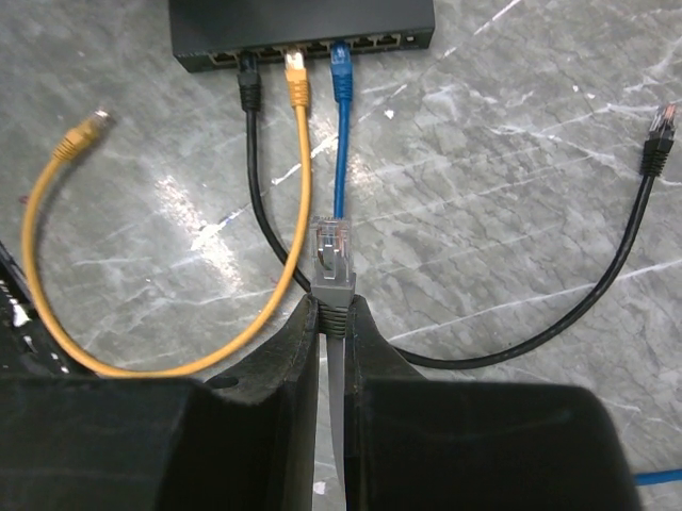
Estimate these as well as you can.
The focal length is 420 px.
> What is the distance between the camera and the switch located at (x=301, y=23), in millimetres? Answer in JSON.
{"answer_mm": 248}
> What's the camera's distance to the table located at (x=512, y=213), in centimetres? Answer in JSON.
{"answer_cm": 26.8}
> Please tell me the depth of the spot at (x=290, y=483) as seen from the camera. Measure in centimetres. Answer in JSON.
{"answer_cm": 6.9}
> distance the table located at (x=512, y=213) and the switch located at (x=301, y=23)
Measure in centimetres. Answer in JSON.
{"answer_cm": 17.4}
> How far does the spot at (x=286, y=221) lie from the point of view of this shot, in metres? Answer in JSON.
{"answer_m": 0.271}
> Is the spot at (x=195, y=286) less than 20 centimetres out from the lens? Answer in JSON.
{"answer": false}
